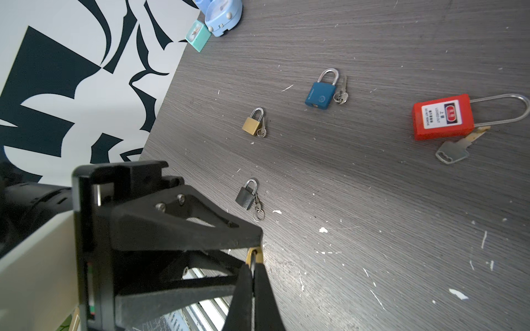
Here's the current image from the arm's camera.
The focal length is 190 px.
- Measured horizontally, which is nearer the left border of the photo: the blue padlock near (323, 90) or the key near (451, 152)?
- the blue padlock
- If the two objects were slid sideways until they lined up along the camera's line of sight, which would be blocked from view, the brass padlock near (251, 125) or the key near (451, 152)?
- the brass padlock
- Moving straight from the camera at a steady speed, which of the brass padlock near (251, 125) or the key near (451, 152) would be reached later?
- the brass padlock
- If the image were wrongly displayed as its mirror image, which way would one look from the key near (451, 152) to find the brass padlock near (251, 125), left or right?
- right
- If rows were numbered upward starting from the bottom edge, which of the key near (451, 152) or the blue padlock near (323, 90) would be in a higher-numbered row?
- the blue padlock
